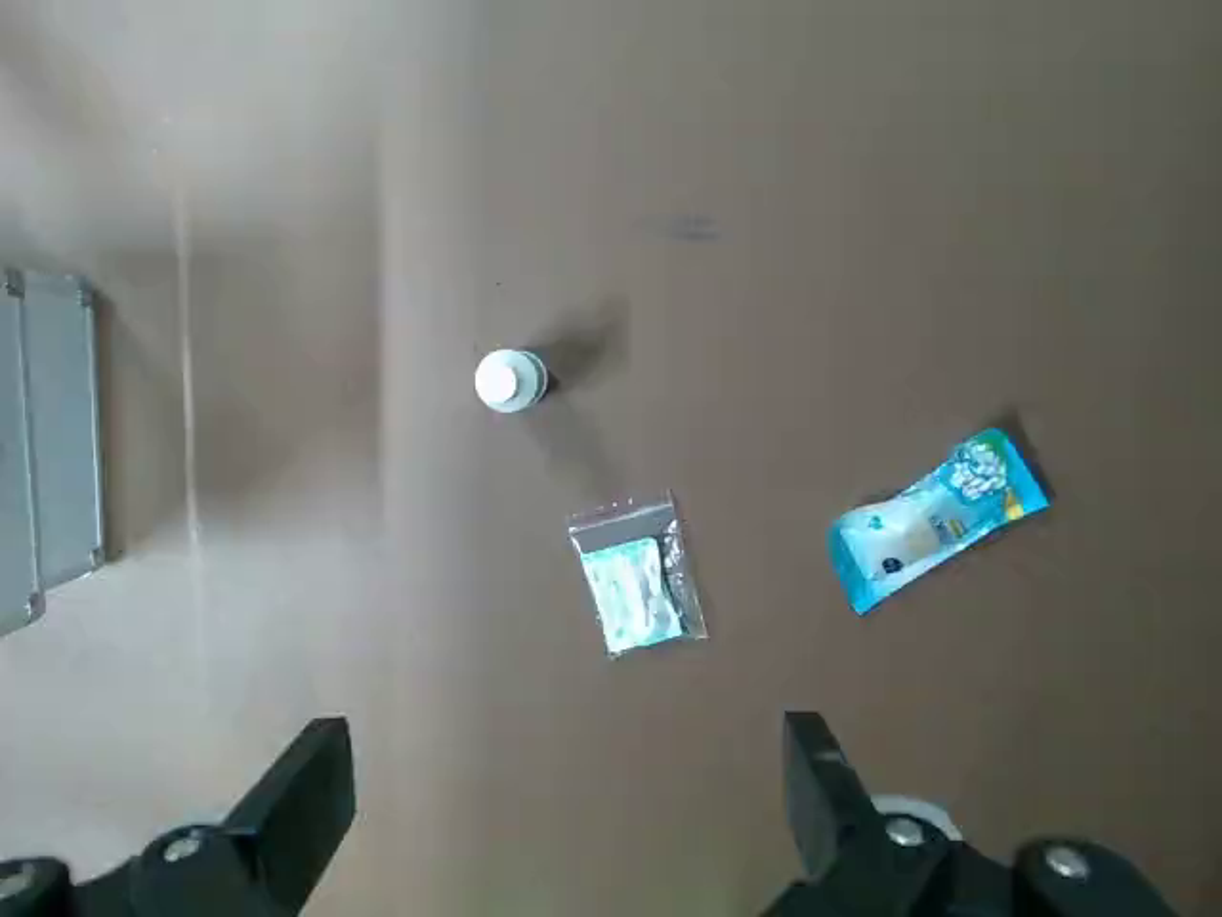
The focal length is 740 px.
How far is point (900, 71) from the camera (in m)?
0.555
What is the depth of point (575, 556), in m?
0.620
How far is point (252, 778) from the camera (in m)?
0.664
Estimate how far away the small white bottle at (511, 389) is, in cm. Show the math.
Real size ≈ 4.4 cm
Opposite edges: (511, 350), (511, 411)
Size in the image = 411 - 350 = 61 px
Depth = focal length · real size / size in the image = 740 · 4.4 / 61 = 53.4 cm
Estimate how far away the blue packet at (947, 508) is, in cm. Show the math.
Real size ≈ 17.0 cm
Opposite edges: (837, 573), (1024, 463)
Size in the image = √((1024 - 837)² + (573 - 463)²) = 217 px
Depth = focal length · real size / size in the image = 740 · 17.0 / 217 = 58.0 cm
